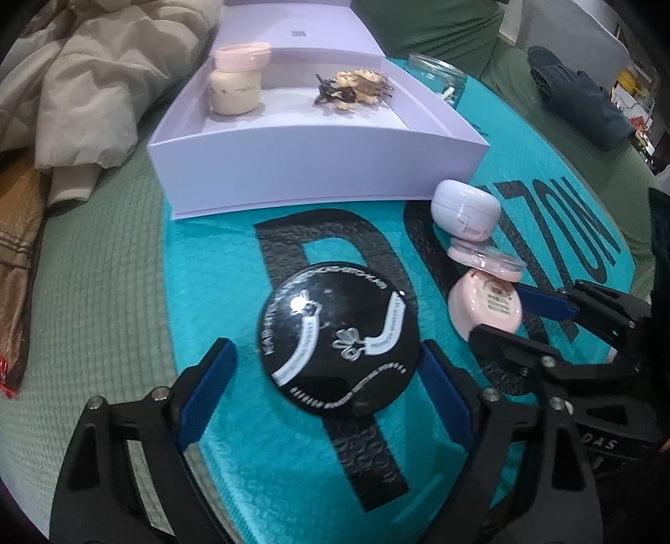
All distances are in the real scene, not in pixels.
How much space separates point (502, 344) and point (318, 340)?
92mm

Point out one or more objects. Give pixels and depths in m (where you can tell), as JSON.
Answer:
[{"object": "teal mailer", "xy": [217, 268], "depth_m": 0.139}, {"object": "black round powder jar", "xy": [339, 347], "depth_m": 0.095}, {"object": "dark cloth", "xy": [582, 101]}, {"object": "green bedding", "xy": [104, 272], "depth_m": 0.130}, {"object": "cream jar", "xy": [234, 88], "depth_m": 0.188}, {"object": "open lavender box", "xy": [318, 168], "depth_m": 0.141}]

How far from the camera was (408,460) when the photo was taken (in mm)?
97

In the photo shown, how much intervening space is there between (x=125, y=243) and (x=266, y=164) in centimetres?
11.8

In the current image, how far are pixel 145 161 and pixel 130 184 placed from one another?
3.4 centimetres

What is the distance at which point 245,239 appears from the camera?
15.0 centimetres

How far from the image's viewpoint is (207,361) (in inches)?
3.47

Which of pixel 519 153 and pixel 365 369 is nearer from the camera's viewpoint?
pixel 365 369

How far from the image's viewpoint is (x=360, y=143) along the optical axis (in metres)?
0.132

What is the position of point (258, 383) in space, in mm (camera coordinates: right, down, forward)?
(-33, 55, 112)

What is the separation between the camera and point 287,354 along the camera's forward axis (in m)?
0.091

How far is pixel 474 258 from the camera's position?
0.130m

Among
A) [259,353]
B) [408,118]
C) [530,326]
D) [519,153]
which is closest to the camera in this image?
[259,353]

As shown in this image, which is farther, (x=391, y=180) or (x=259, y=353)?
(x=391, y=180)

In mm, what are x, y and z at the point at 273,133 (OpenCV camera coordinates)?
(-27, -69, 116)

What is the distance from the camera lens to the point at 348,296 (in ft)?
0.345

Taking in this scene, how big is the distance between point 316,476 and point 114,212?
231 mm

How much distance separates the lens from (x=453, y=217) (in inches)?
5.63
